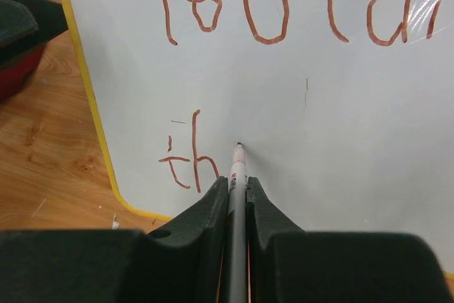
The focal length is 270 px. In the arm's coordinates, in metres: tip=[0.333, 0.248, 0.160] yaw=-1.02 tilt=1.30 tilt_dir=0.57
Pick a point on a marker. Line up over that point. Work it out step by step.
Marker: at (234, 285)
Spot straight below the gripper: (255, 225)
Error right in the image ~ 0.006 m, after correcting for the viewing angle (in raw pixels, the point is left of the landing spot)
Error up in the image ~ -0.048 m
Image right, in the arm's axes = (cos(yaw), sin(yaw)) = (cos(-1.02), sin(-1.02)) = (0.523, -0.852)
Image up, in the arm's axes = (-sin(yaw), cos(yaw)) = (0.852, 0.523)
Move = error right * image right + error up * image up = 0.006 * (0.523, -0.852) + (-0.048) * (0.852, 0.523) = (-0.038, -0.030) m
Target = tip + move = (0.333, 0.248) + (-0.038, -0.030) = (0.295, 0.218) m
Distance to move = sqrt((-0.038)**2 + (-0.030)**2) = 0.048 m
Lined up before moving (within 0.02 m)? 0.048 >= 0.02, so no
